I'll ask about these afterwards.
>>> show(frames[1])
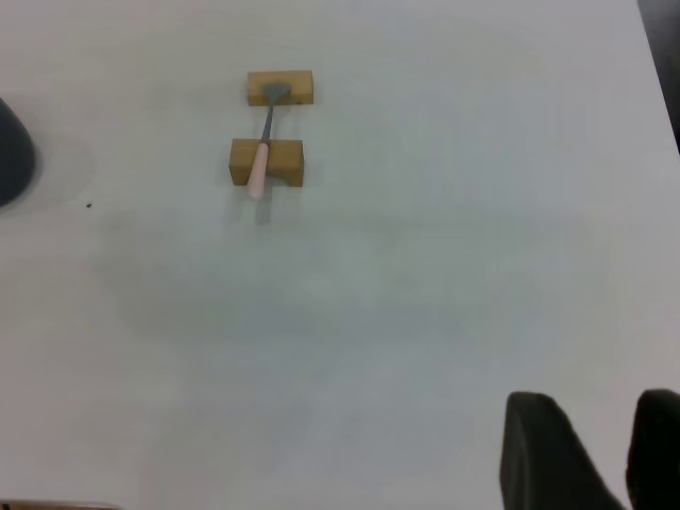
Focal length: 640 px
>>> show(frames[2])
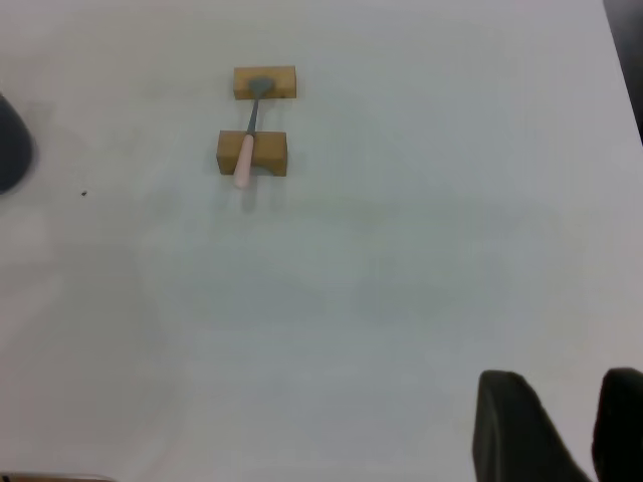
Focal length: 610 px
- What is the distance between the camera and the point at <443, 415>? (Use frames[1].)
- 0.470 meters, roughly.
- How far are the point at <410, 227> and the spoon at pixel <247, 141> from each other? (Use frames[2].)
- That's roughly 0.163 meters.
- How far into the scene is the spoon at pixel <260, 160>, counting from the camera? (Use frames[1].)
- About 0.538 meters from the camera.
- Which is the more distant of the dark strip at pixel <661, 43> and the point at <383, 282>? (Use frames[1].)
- The dark strip at pixel <661, 43>, it's more distant.
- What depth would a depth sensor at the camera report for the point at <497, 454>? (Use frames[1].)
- Looks like 0.458 meters.
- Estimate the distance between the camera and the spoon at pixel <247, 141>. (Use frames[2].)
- Roughly 0.543 meters from the viewpoint.
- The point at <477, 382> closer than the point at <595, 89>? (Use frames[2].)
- Yes
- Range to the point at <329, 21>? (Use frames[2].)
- 0.662 meters.
